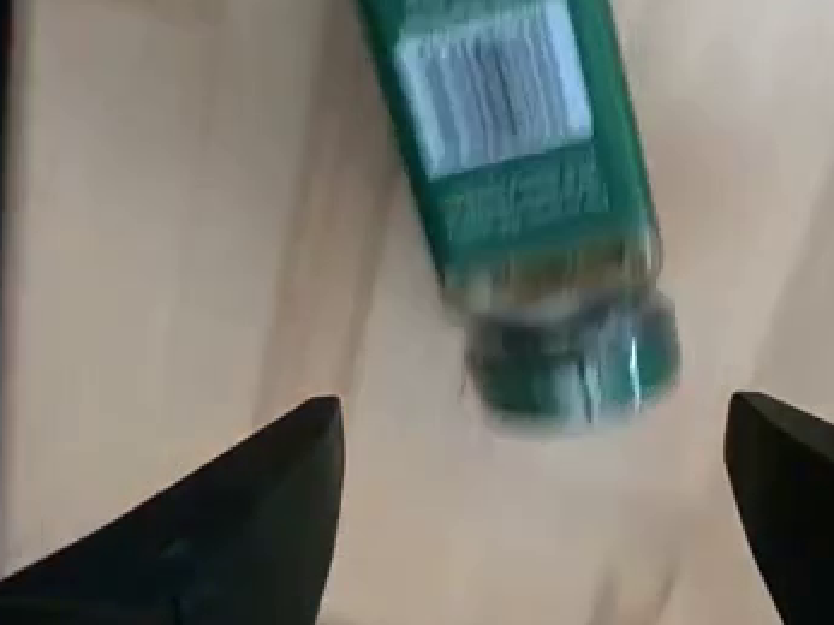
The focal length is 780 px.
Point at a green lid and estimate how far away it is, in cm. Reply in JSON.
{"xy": [578, 368], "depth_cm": 14.7}
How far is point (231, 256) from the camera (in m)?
0.19
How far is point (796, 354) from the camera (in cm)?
18.8
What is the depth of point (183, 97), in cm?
18.1
